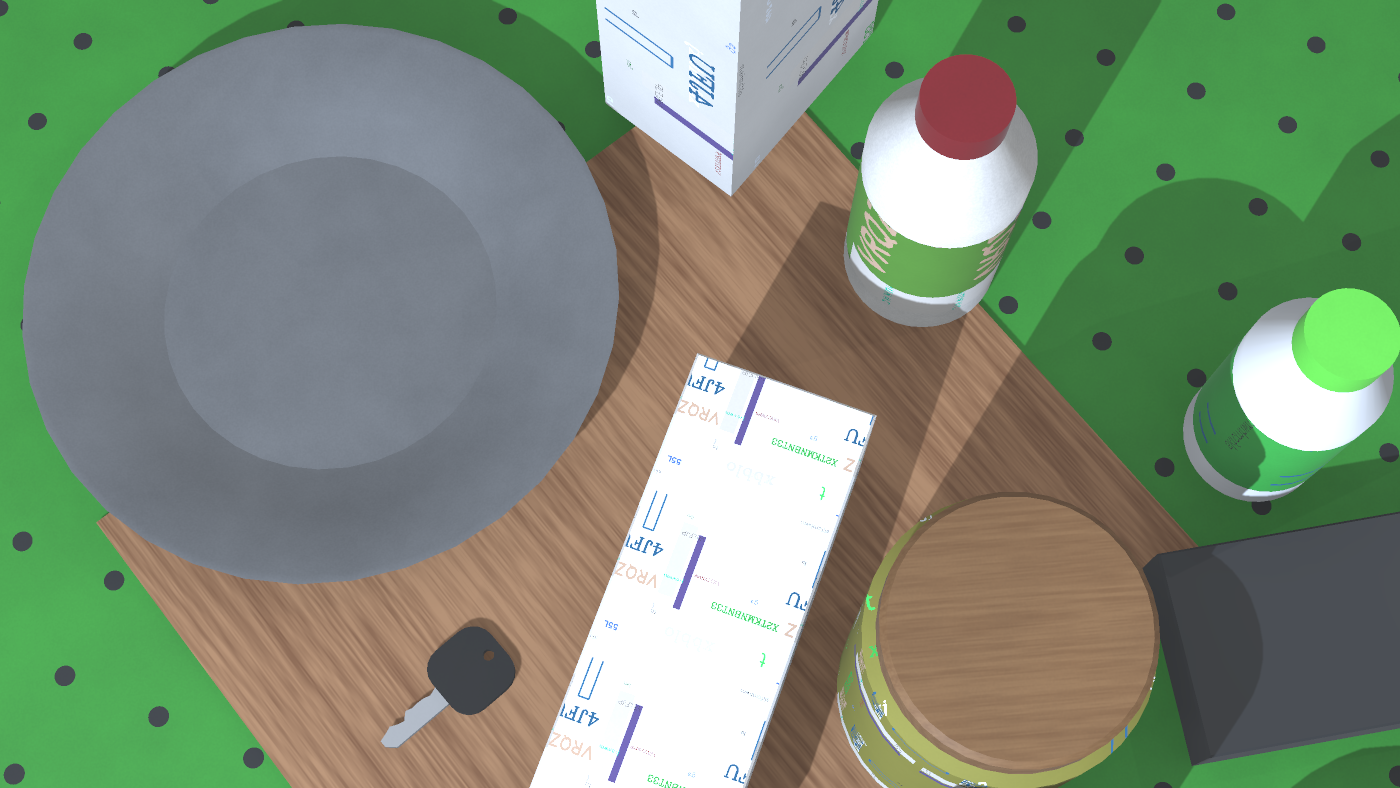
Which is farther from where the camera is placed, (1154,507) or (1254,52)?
(1254,52)

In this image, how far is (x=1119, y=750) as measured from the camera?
0.68m

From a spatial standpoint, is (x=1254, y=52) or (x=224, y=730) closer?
(x=224, y=730)

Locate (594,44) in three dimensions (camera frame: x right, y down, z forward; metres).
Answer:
(-0.041, -0.136, 0.757)

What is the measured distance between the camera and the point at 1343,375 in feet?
1.96

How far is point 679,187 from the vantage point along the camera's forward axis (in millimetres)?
737

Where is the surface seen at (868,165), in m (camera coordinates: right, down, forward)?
(0.055, -0.075, 0.638)

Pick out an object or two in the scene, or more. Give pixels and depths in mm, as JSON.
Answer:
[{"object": "jar", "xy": [999, 648], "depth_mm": 556}, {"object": "key", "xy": [458, 681], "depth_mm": 678}]

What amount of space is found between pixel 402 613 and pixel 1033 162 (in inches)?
10.55

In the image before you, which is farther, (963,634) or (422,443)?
(422,443)

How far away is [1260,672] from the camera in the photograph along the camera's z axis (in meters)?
0.66

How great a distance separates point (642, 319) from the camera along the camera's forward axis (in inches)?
28.40

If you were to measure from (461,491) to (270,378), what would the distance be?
0.283 feet

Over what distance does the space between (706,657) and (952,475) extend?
138mm

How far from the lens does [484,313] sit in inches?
28.25

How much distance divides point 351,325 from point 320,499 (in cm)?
6.7

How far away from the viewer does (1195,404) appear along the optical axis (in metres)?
0.70

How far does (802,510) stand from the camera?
0.63 meters
